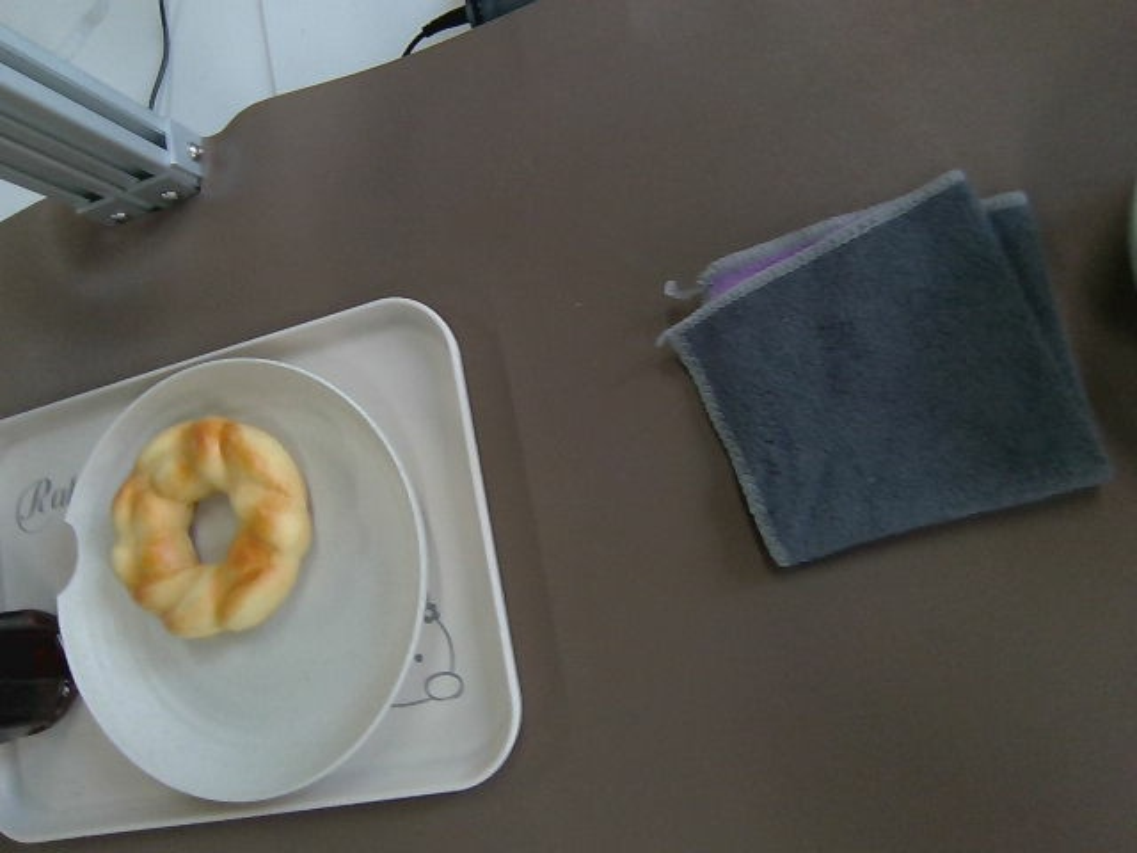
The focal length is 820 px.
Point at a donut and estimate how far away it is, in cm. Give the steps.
Location: (196, 461)
Endpoints: (212, 416), (212, 633)
Size in pixels = 633 - 416 = 217 px
Actual size: about 10.2 cm
Distance = focal length * actual size / size in pixels = 820 * 10.2 / 217 = 38.5 cm
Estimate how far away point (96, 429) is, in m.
0.442
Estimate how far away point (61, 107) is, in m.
0.363
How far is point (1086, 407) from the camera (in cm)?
29.2
